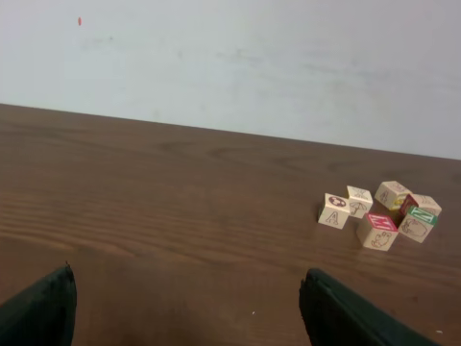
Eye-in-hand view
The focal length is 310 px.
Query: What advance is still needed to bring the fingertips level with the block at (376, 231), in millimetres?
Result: Approx. 221 mm.
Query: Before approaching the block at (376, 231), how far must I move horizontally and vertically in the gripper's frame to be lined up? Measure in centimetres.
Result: Go 21.5 cm right and 14.4 cm down.
